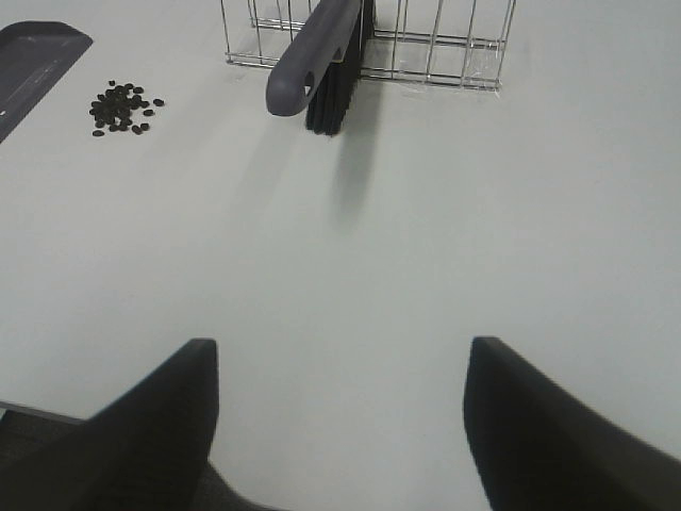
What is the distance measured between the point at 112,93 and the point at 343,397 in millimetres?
412

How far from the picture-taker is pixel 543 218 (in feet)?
1.476

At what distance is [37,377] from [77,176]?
19.8cm

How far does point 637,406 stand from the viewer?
0.348m

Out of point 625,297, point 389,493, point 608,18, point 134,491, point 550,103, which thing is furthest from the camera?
point 608,18

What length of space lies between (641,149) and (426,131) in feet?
0.652

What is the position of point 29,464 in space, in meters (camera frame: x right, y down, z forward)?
(-0.041, 0.030, 0.070)

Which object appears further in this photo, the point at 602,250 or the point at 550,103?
the point at 550,103

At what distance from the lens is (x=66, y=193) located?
47.6 cm

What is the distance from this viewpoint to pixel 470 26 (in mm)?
598

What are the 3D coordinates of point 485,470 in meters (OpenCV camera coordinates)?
(0.029, 0.047, 0.108)

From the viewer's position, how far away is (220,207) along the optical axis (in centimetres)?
46.3

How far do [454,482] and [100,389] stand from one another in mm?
237

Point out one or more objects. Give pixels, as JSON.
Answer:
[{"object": "wire rack", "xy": [427, 47]}]

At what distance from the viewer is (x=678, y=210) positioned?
0.453 metres

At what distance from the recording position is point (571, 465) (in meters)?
0.073

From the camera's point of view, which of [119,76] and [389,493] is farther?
[119,76]

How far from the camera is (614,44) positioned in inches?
24.11
